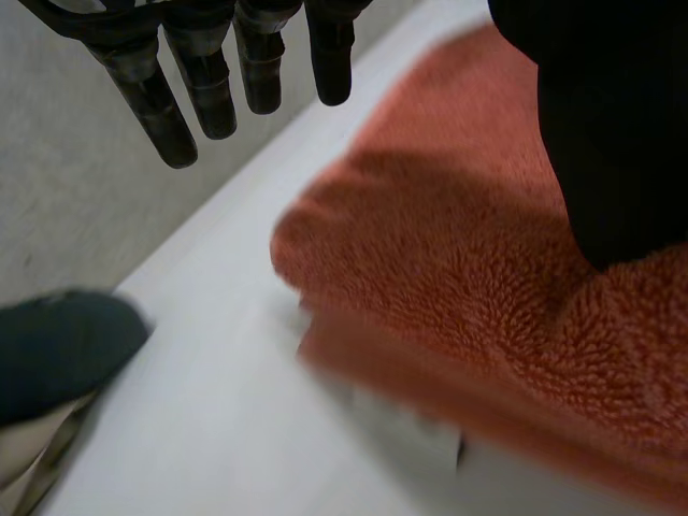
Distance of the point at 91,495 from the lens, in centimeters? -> 22.8 cm
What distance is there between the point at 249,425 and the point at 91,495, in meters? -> 0.111 m
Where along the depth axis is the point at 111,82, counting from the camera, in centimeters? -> 54.6 cm
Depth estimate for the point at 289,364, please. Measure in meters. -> 0.214 m
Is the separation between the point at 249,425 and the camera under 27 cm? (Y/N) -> Y
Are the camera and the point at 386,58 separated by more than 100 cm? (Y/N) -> N
